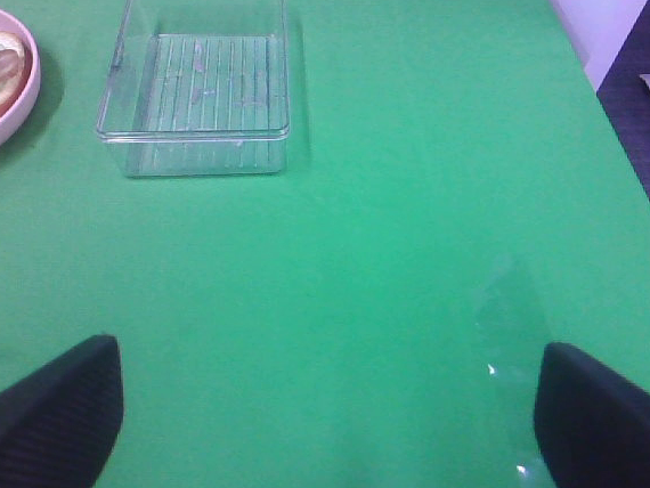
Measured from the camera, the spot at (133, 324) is 14.2 inches away.
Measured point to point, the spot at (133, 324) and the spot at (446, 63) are 13.8 inches apart.
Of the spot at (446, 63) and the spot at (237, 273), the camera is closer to the spot at (237, 273).
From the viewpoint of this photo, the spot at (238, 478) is 12.3 inches away.
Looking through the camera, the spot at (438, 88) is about 19.5 inches away.
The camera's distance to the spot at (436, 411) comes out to 13.2 inches.
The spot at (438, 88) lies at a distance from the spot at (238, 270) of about 9.7 inches.
